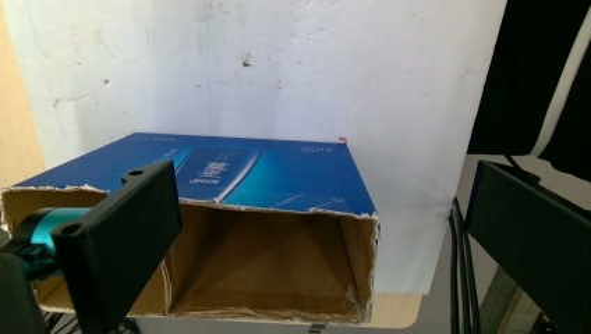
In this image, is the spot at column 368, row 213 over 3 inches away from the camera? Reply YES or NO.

YES

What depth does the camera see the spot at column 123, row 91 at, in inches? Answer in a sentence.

The depth of the spot at column 123, row 91 is 13.1 inches.

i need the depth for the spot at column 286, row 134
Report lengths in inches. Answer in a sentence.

The distance between the lens and the spot at column 286, row 134 is 13.7 inches.

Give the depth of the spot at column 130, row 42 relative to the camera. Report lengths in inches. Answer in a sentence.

Relative to the camera, the spot at column 130, row 42 sits at a depth of 12.4 inches.

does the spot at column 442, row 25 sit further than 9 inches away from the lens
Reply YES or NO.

YES

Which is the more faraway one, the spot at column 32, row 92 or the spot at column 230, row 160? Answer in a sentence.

Between the spot at column 32, row 92 and the spot at column 230, row 160, the one lying at greater depth is the spot at column 32, row 92.

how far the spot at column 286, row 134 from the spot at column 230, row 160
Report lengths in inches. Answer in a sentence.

The actual distance between the spot at column 286, row 134 and the spot at column 230, row 160 is close to 3.7 inches.

